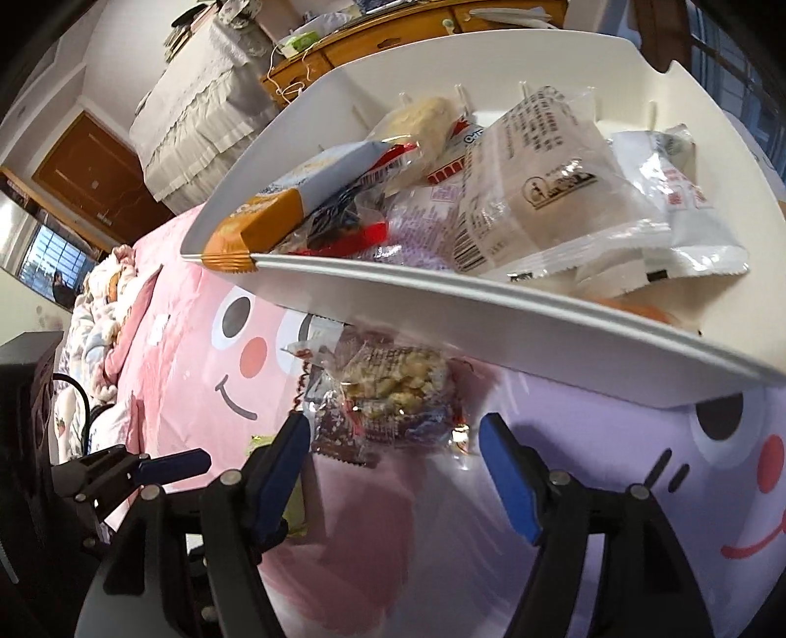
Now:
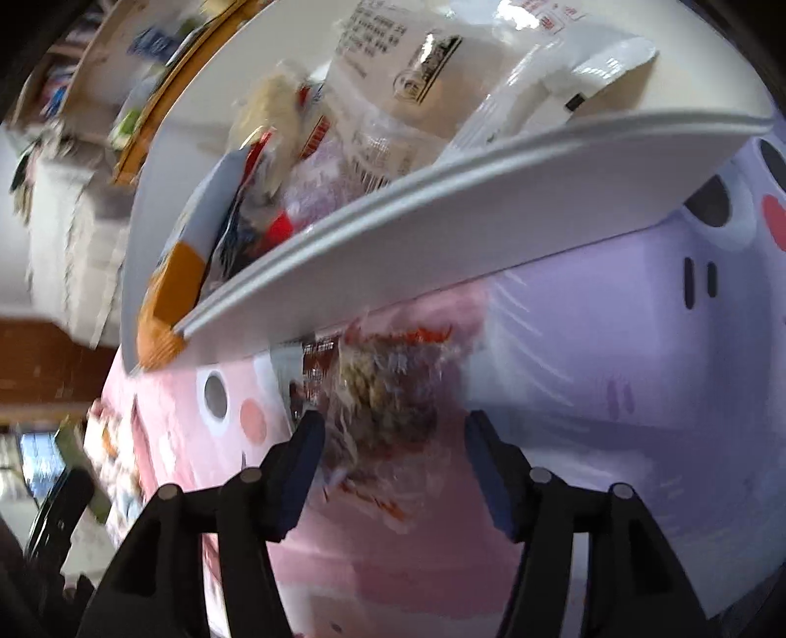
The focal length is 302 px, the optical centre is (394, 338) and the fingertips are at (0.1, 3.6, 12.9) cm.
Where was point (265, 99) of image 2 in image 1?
[427, 112]
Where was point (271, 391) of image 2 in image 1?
[285, 345]
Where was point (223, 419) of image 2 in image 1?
[230, 337]
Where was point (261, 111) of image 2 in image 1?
[418, 121]
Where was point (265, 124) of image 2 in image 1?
[414, 136]
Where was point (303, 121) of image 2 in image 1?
[446, 150]
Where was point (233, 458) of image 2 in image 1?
[215, 373]
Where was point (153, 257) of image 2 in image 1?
[262, 181]
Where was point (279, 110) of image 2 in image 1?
[432, 130]
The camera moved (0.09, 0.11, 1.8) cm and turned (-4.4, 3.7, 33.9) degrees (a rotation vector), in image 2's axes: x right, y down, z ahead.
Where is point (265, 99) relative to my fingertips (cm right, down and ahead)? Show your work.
In image 1: (427, 112)
Lens distortion: too large to triangulate
Depth ≈ 13.6 cm
Right of the camera ≈ -8.4 cm
Down from the camera ≈ -15.6 cm
From the fingertips = (right, down, depth) - fingertips = (-8.4, -15.6, 13.6) - (0.1, 3.6, 12.9) = (-8.5, -19.2, 0.7) cm
If I closed now, would that point be between the fingertips? no
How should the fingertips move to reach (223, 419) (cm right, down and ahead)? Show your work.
In image 1: (230, 337)
Lens distortion: too large to triangulate
Depth ≈ 21.2 cm
Right of the camera ≈ -13.9 cm
Down from the camera ≈ 6.6 cm
From the fingertips = (right, down, depth) - fingertips = (-13.9, 6.6, 21.2) - (0.1, 3.6, 12.9) = (-14.0, 3.0, 8.3) cm
If I closed now, would that point be between the fingertips? no
